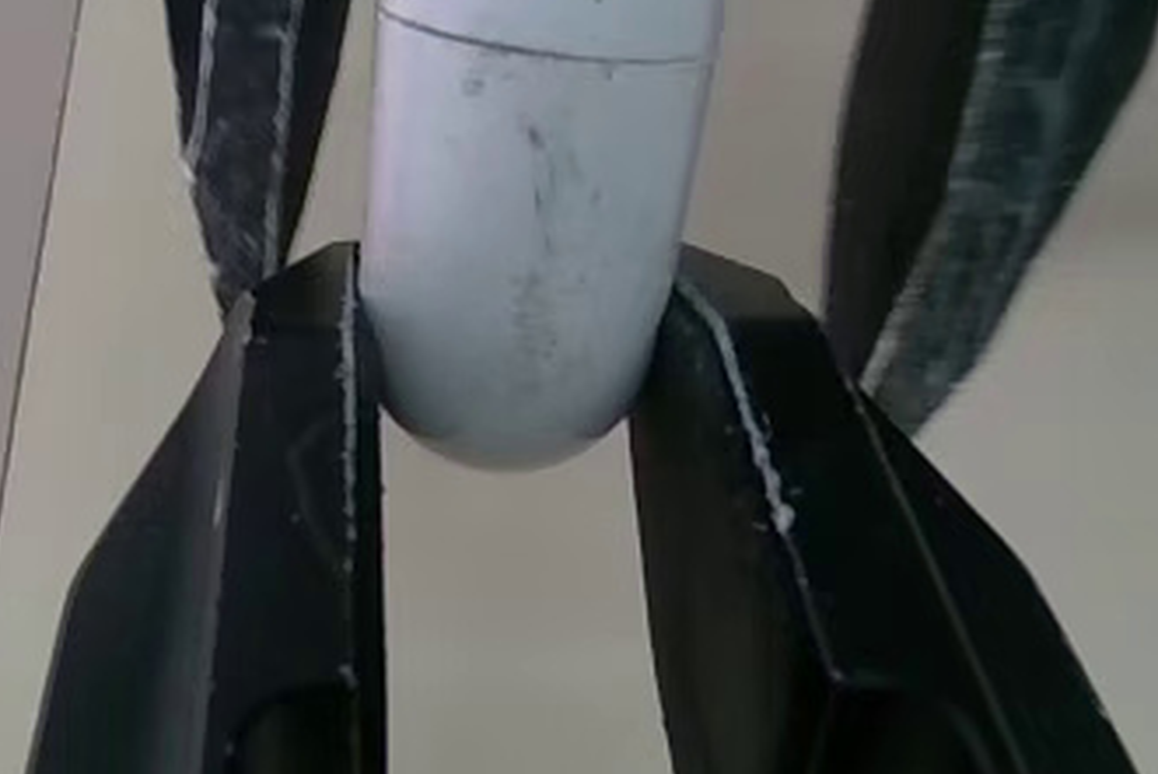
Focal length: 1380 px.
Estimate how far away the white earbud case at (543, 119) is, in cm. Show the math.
True span ≈ 1.9 cm
Edges: (372, 105), (697, 132)
Apparent span = √((697 − 372)² + (132 − 105)²) = 326 px
Distance = focal length × true span / apparent span = 1380 × 1.9 / 326 = 8.0 cm
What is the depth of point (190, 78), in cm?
10.1
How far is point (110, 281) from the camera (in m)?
0.24
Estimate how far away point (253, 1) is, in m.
0.10
